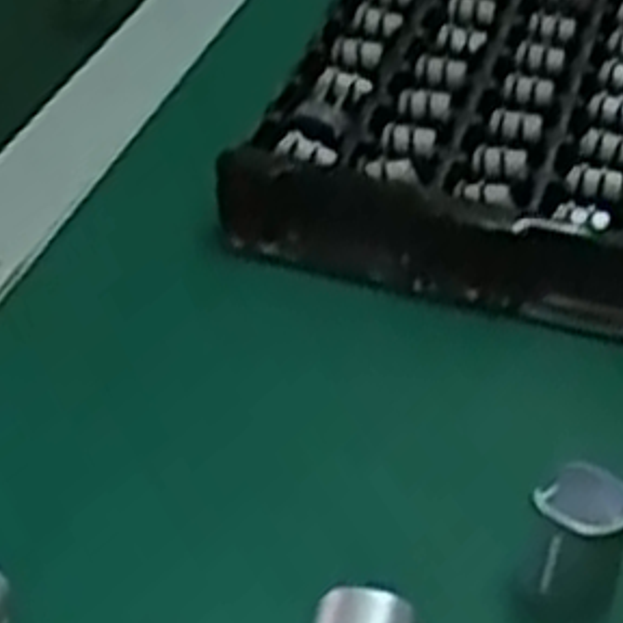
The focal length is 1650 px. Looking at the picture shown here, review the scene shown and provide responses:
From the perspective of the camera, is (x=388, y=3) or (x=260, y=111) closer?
(x=260, y=111)

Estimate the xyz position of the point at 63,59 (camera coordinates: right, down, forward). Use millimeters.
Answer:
(-112, -114, 774)

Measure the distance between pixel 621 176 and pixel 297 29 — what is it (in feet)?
0.541

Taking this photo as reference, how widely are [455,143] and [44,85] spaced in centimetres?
19.8

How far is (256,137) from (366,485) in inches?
6.88

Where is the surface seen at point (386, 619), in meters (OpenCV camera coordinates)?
(0.020, 0.085, 0.447)

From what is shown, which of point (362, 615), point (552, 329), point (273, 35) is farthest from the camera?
point (273, 35)

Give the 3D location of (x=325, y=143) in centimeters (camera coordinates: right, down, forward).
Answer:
(0.6, -6.4, 64.5)

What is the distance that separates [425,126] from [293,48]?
0.076m

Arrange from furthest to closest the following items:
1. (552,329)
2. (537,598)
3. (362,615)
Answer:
(552,329), (537,598), (362,615)

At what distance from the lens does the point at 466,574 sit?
51.1 cm

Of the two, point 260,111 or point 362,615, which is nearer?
point 362,615

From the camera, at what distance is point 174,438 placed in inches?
21.29

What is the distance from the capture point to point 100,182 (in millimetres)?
656

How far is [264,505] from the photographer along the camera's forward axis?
531 millimetres

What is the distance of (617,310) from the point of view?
1.984 feet

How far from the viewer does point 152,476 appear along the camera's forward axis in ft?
1.752

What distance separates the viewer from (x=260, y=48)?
729mm

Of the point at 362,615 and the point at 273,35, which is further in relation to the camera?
the point at 273,35

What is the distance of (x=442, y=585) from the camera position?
0.508 m

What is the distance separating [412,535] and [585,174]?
201 mm

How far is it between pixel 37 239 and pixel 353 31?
192mm

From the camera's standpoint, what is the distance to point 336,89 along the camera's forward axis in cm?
69.9
